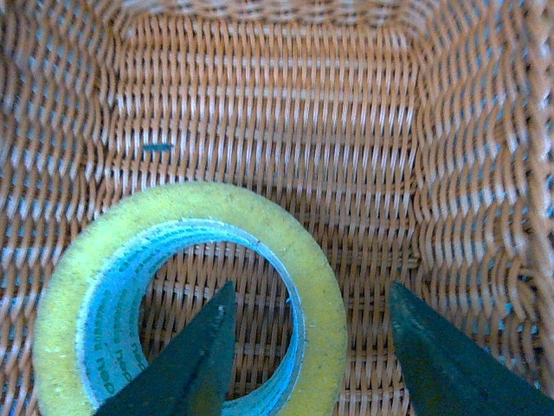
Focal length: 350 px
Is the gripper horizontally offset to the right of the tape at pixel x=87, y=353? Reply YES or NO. YES
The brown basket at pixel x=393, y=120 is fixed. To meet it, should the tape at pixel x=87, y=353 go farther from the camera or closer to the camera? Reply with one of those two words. Farther
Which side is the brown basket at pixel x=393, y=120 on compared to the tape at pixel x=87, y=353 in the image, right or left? Right
